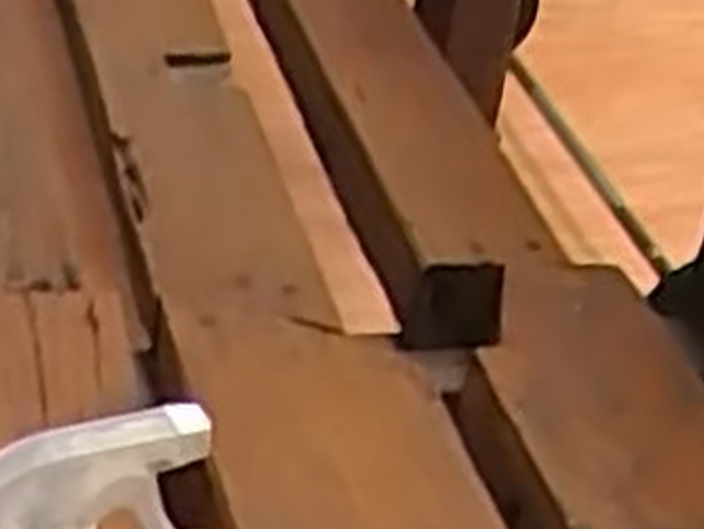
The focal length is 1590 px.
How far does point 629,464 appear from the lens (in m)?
0.87

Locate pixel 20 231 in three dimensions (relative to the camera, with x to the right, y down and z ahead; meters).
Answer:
(-0.201, -0.020, 0.965)

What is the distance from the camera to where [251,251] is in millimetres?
994

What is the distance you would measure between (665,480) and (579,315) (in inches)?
6.61

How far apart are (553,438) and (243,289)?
230 millimetres

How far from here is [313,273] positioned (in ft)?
3.23

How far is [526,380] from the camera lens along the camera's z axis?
921 mm

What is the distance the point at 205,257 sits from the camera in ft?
3.29

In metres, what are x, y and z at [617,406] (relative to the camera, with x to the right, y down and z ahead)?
(0.153, 0.082, 0.917)

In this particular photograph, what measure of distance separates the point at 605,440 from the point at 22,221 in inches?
14.61

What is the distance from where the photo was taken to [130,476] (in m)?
0.51

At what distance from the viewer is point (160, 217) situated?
1.03 meters

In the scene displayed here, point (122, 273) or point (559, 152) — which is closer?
point (122, 273)

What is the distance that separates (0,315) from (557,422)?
0.32m

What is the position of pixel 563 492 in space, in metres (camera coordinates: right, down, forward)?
(0.112, 0.121, 0.838)

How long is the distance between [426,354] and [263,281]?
11.7 centimetres

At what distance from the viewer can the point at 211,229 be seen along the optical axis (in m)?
1.00

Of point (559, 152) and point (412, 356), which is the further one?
point (559, 152)

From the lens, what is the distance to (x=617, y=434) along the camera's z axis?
89.0 cm

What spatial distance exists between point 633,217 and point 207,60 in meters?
1.56
